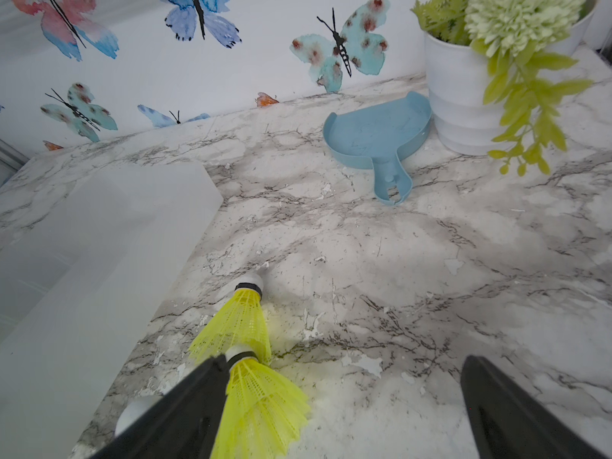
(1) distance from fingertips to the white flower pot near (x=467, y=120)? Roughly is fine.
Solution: 25cm, roughly.
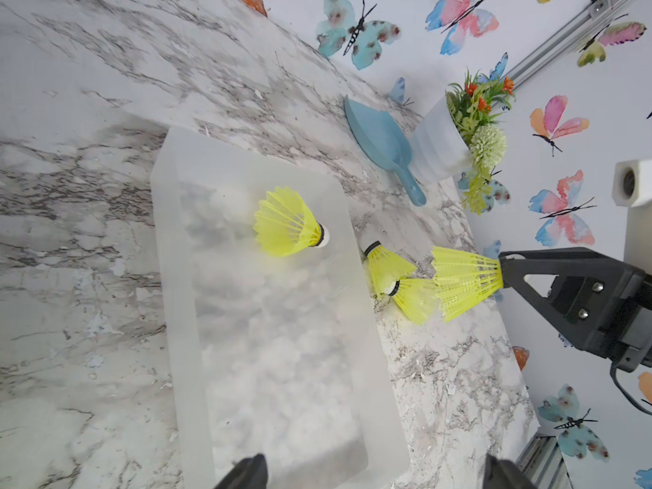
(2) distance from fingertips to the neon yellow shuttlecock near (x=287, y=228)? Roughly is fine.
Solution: 25cm, roughly.
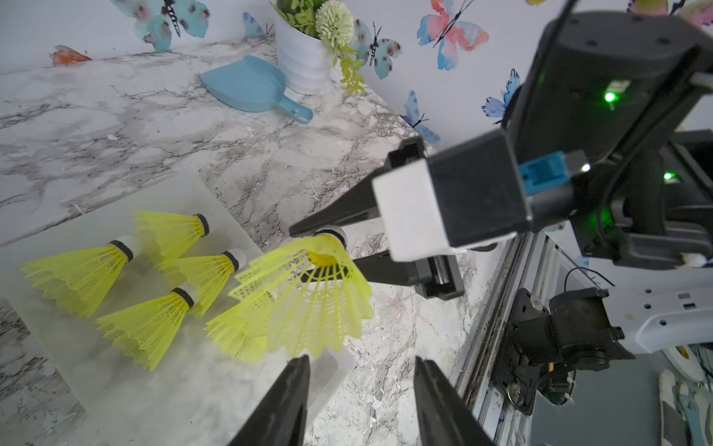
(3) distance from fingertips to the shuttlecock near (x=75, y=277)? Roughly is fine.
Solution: 28cm, roughly.
